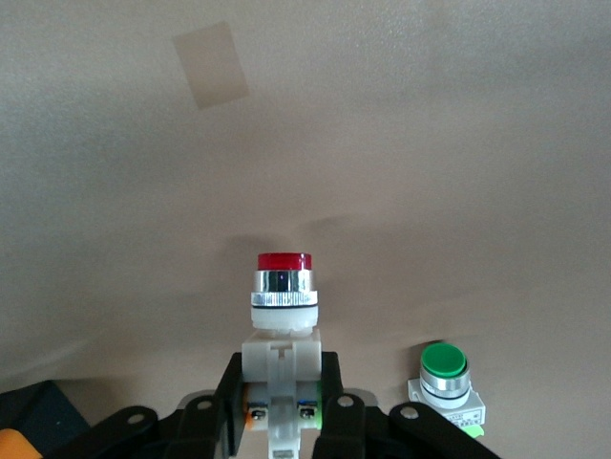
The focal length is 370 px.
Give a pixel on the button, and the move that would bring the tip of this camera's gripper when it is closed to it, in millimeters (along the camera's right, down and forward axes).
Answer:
(283, 301), offset (0, -36, -19)

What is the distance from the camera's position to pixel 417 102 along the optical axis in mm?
168

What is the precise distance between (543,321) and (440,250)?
9.0cm

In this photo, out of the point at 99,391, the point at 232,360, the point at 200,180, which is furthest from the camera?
the point at 99,391

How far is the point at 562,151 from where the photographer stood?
18.3 centimetres

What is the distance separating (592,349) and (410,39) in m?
0.227

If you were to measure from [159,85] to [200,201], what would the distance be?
5.3 centimetres

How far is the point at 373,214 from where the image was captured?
18.7cm

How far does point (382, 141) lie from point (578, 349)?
194 mm

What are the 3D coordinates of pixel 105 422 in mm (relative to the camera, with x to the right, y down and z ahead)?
(-59, 55, 107)

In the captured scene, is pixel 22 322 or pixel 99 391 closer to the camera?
pixel 22 322

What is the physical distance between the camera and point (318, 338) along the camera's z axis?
0.145m

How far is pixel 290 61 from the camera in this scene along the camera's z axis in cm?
15.6

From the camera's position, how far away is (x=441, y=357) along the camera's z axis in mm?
213

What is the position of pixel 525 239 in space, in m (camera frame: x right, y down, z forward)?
(0.119, 0.003, 0.201)

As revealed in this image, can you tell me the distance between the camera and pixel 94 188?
17.0 centimetres

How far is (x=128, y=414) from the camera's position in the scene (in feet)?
0.355
